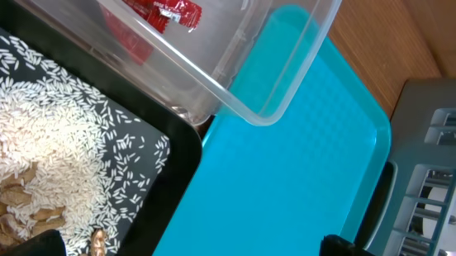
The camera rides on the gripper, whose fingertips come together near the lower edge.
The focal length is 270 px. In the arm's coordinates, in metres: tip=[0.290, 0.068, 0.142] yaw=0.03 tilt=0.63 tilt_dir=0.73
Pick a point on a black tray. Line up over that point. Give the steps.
Black tray: at (178, 131)
Going straight down, the gripper lands at: (105, 177)
Gap right in the picture ≈ 0.057 m
Gap up in the picture ≈ 0.039 m
Picture right, in the arm's axes = (cos(yaw), sin(yaw)) = (cos(0.03), sin(0.03)) = (1.000, 0.030)
Picture up, in the arm's axes = (-sin(yaw), cos(yaw)) = (-0.030, 1.000)
Move = gap right × picture right + gap up × picture up = 0.057 × (1.000, 0.030) + 0.039 × (-0.030, 1.000) = (0.056, 0.041) m
Target = tip + move = (0.290, 0.068) + (0.056, 0.041) = (0.346, 0.109) m
Length of the move = √(0.056² + 0.041²) = 0.069 m
Lined up before the move (within 0.02 m)? 0.069 ≥ 0.02, so no
